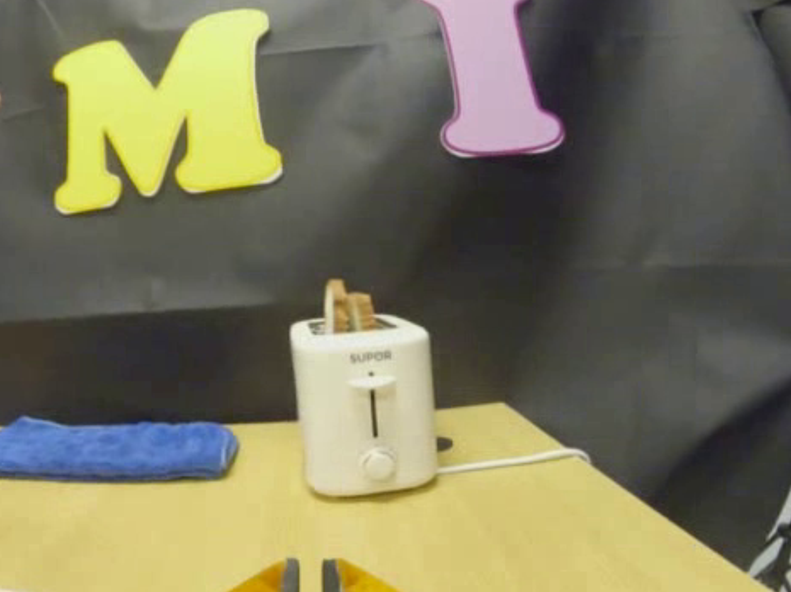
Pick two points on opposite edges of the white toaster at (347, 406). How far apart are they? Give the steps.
Physical size ≈ 12.0 cm
Edge pixels: (298, 410), (432, 401)
Apparent size = √((432 − 298)² + (410 − 401)²) = 134 px
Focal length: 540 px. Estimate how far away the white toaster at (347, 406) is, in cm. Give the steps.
Distance = focal length × physical size ÷ apparent size = 540 × 12.0 ÷ 134 = 48.4 cm
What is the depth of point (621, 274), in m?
0.625
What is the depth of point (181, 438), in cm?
63.3
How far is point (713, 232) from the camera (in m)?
0.567
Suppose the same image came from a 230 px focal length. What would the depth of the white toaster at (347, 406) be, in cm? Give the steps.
Distance = focal length × physical size ÷ apparent size = 230 × 12.0 ÷ 134 = 20.6 cm
